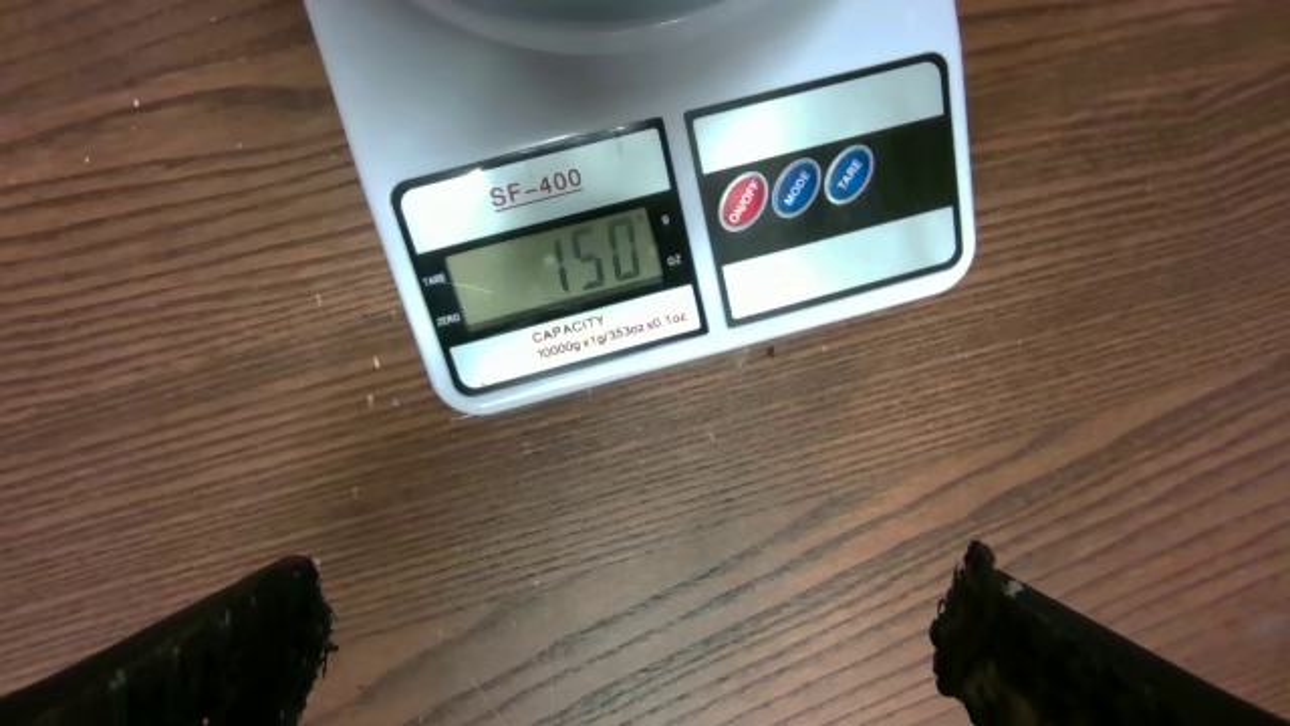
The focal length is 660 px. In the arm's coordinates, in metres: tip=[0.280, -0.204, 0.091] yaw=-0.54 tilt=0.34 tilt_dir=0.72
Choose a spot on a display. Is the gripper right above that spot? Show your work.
Display: pixel (535, 273)
Where the gripper would land: (608, 435)
Error right in the picture ~ -0.020 m
Error up in the picture ~ 0.046 m
Picture right, in the arm's axes = (cos(yaw), sin(yaw)) = (cos(-0.54), sin(-0.54)) = (0.858, -0.514)
Picture up, in the arm's axes = (-sin(yaw), cos(yaw)) = (0.514, 0.858)
Move = error right * picture right + error up * picture up = -0.020 * (0.858, -0.514) + 0.046 * (0.514, 0.858) = (0.006, 0.050) m
Target = tip + move = (0.280, -0.204) + (0.006, 0.050) = (0.286, -0.154) m
Length of the move = sqrt(0.006**2 + 0.050**2) = 0.050 m
Lined up (within 0.02 m)? 0.050 >= 0.02, so no
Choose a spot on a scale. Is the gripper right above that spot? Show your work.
Scale: pixel (666, 174)
Where the gripper would land: (608, 435)
Error right in the picture ~ 0.013 m
Error up in the picture ~ 0.071 m
Picture right, in the arm's axes = (cos(yaw), sin(yaw)) = (cos(-0.54), sin(-0.54)) = (0.858, -0.514)
Picture up, in the arm's axes = (-sin(yaw), cos(yaw)) = (0.514, 0.858)
Move = error right * picture right + error up * picture up = 0.013 * (0.858, -0.514) + 0.071 * (0.514, 0.858) = (0.048, 0.054) m
Target = tip + move = (0.280, -0.204) + (0.048, 0.054) = (0.328, -0.150) m
Length of the move = sqrt(0.048**2 + 0.054**2) = 0.072 m
Lined up (within 0.02 m)? 0.072 >= 0.02, so no
